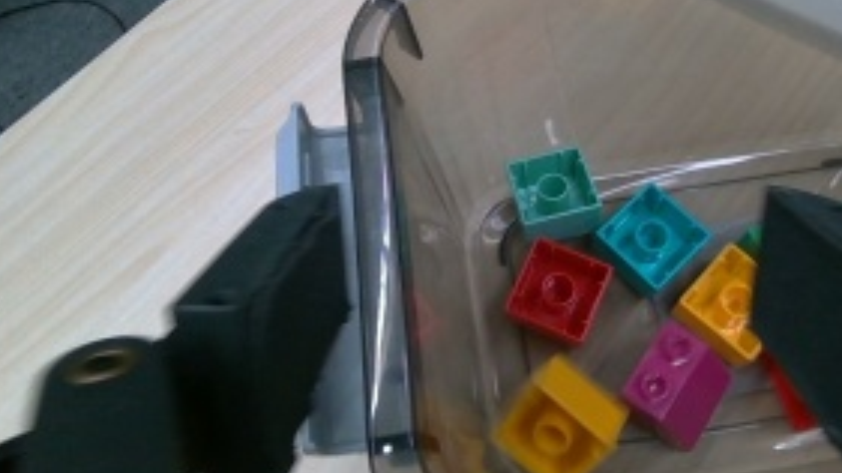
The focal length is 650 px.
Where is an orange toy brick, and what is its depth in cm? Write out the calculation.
Position in the image: (558, 429)
Edges: (528, 467), (595, 387)
Apparent span = √((595 − 528)² + (467 − 387)²) = 104 px
Physical span ≈ 3.7 cm
Distance from the camera = focal length × physical span ÷ apparent span = 650 × 3.7 ÷ 104 = 23.1 cm
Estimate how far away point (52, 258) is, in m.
0.295
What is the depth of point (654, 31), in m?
0.215
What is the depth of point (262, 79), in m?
0.330
